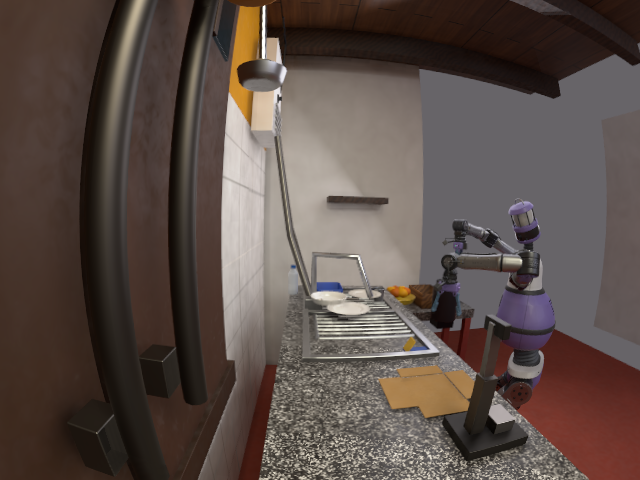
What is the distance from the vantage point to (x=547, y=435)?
56.49 inches

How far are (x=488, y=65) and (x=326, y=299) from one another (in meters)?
2.449

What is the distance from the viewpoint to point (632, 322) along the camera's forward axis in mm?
2460

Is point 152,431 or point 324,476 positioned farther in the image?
point 324,476

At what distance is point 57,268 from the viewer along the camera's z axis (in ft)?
0.732

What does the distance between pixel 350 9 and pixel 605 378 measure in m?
3.985

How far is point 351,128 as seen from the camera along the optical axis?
8.752 feet

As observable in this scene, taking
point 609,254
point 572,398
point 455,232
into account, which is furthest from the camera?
point 609,254

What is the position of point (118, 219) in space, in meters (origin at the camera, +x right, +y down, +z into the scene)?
(-0.145, -0.015, 0.190)

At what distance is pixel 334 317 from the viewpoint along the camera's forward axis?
1.612m

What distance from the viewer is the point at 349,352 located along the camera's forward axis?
1.174 metres

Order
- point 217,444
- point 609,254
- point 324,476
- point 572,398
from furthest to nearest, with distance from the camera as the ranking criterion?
point 609,254 → point 572,398 → point 217,444 → point 324,476

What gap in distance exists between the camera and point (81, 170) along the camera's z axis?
27.4 centimetres

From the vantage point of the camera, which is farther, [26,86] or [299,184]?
[299,184]

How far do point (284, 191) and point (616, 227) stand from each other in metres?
4.430

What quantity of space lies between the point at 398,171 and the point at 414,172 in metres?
0.157

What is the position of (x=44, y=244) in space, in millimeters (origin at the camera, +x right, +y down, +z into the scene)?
(-253, 4, 205)

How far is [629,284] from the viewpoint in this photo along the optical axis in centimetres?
259.7

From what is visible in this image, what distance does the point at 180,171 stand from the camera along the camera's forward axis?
13.11 inches

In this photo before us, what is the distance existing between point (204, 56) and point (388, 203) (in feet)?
7.523

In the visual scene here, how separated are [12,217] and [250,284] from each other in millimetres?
1926

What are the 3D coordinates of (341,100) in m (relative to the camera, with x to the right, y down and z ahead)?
(0.198, -1.282, 2.642)

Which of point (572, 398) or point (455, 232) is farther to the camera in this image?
point (572, 398)
